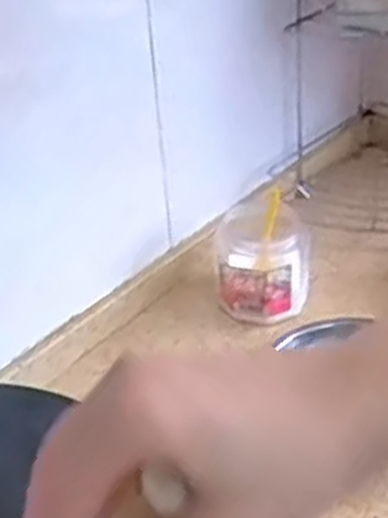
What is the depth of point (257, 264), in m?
0.967
